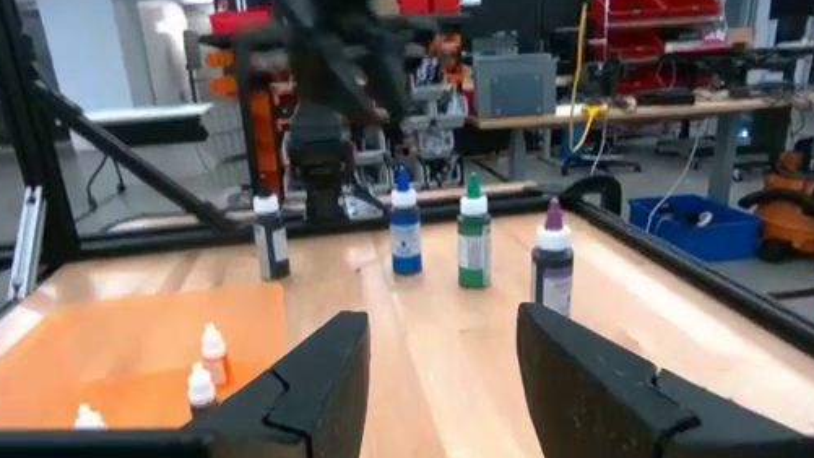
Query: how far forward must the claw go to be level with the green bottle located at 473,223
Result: Still 40.2 cm.
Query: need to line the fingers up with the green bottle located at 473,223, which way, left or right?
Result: Right, judging by the image.
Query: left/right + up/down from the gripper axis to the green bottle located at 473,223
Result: It's 6.7 cm right and 12.0 cm down in the gripper's frame.
